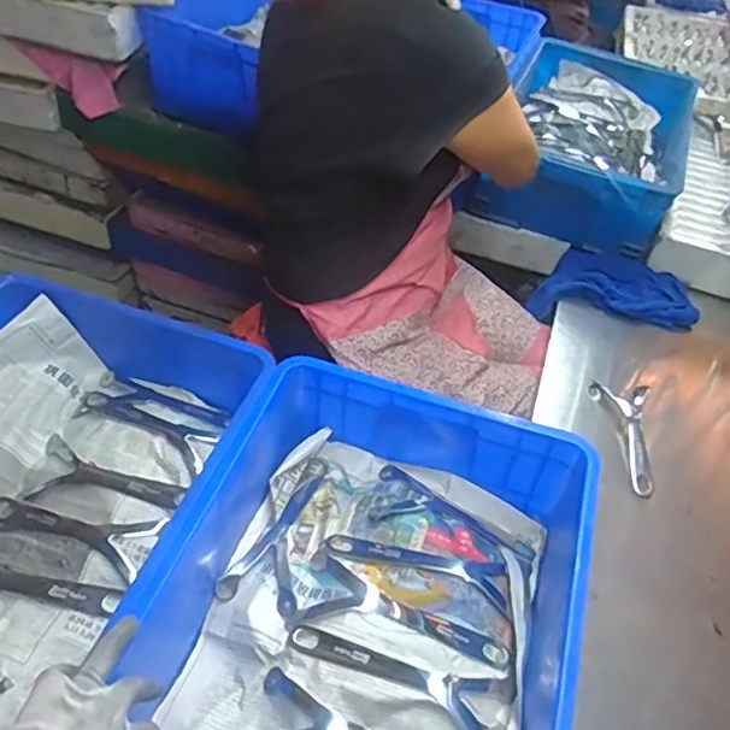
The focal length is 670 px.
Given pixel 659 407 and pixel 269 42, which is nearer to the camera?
pixel 269 42

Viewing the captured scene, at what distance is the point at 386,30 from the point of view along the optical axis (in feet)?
2.412

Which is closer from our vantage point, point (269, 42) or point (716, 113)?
point (269, 42)

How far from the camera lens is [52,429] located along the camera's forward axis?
0.769 meters

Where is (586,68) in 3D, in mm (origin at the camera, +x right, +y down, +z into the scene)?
(470, -631, 1434)

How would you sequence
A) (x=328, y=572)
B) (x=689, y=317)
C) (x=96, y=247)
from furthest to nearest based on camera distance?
1. (x=96, y=247)
2. (x=689, y=317)
3. (x=328, y=572)

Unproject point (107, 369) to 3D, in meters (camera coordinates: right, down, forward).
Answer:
(-0.325, 0.005, 0.852)

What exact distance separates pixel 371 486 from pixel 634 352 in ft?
2.068

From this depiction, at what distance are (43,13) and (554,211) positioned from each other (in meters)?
1.010

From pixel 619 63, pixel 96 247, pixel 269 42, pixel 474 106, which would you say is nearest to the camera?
pixel 474 106

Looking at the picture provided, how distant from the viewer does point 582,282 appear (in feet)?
3.784

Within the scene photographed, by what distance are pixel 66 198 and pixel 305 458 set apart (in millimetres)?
1218

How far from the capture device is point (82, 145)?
58.73 inches

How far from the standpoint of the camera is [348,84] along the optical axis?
76.4 cm

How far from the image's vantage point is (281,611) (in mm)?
673

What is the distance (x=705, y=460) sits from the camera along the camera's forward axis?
1206 millimetres

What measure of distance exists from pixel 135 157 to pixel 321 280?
810 mm

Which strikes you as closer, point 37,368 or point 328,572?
point 328,572

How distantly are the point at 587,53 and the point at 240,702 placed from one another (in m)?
1.401

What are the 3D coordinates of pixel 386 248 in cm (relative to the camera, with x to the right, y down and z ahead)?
(2.8, -15.7, 91.1)

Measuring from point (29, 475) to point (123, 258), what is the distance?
3.638ft

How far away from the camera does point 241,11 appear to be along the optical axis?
1.496 meters

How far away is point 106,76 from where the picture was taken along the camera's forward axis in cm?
131.8
